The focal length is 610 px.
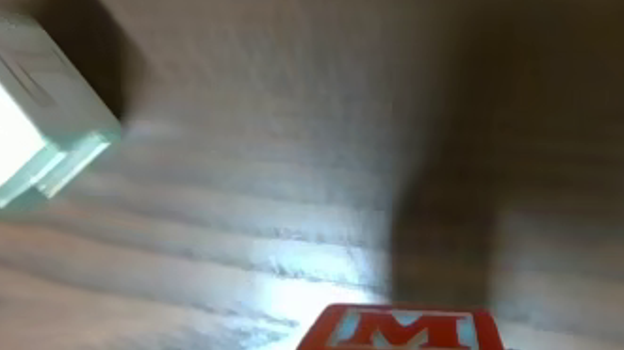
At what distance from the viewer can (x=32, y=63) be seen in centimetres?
13.4

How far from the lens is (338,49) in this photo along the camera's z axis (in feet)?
0.437

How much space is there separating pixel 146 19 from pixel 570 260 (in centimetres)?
10.8

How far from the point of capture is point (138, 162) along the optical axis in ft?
0.487

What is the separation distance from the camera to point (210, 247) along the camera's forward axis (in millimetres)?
147

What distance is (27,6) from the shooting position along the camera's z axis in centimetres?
15.0

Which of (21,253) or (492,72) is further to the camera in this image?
(21,253)

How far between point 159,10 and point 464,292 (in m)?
0.093

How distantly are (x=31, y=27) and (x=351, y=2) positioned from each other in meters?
0.072

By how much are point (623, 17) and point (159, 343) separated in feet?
0.423

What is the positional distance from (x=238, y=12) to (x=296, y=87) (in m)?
0.021

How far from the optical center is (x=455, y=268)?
0.437 ft

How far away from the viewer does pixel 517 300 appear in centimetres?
13.1

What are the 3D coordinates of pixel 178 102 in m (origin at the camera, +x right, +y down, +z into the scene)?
(-0.030, -0.016, 0.144)

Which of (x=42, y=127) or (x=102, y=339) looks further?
(x=102, y=339)

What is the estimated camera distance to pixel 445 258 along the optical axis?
13.3 cm

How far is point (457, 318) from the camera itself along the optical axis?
0.100m

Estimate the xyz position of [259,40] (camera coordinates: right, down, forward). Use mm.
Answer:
(-11, -30, 137)

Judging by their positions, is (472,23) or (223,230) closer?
(472,23)

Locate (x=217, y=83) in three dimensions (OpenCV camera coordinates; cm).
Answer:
(-2.0, -2.0, 14.1)
